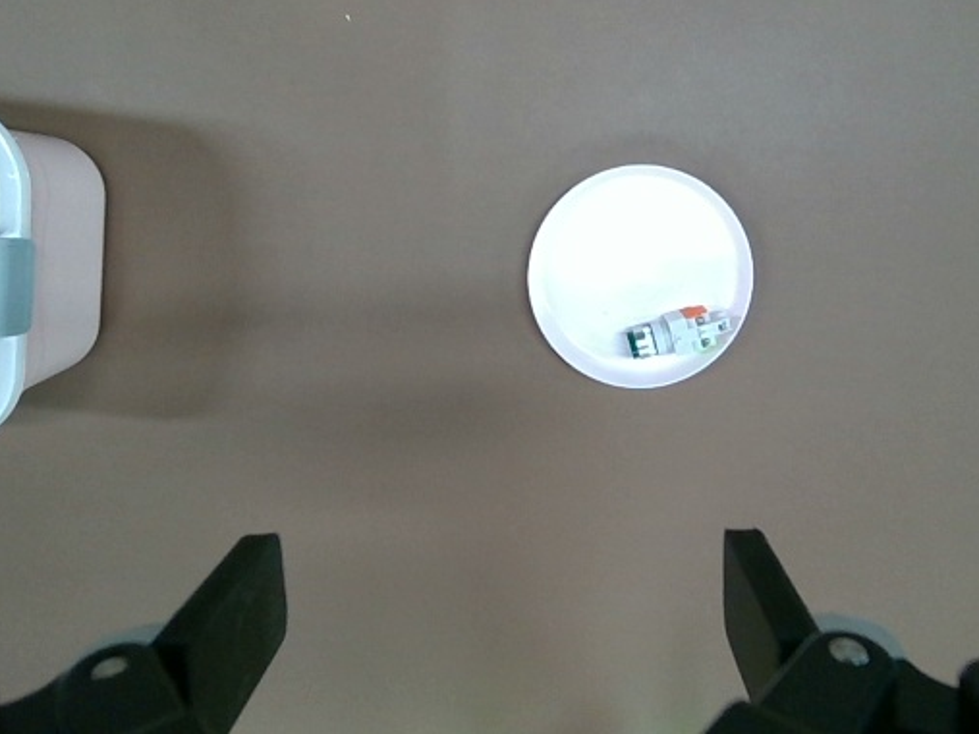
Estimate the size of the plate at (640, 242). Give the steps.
Physical size ≈ 18.7 cm
Edges: (561, 356), (721, 197)
Size in pixels = √((721 - 561)² + (356 - 197)²) = 226 px
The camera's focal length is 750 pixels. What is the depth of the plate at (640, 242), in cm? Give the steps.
Depth = focal length × physical size / size in pixels = 750 × 18.7 / 226 = 62.1 cm
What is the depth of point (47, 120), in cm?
62.0
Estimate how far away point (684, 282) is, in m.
0.625
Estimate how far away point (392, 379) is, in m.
0.644
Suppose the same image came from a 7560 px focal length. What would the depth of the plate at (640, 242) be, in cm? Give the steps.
Depth = focal length × physical size / size in pixels = 7560 × 18.7 / 226 = 625.5 cm
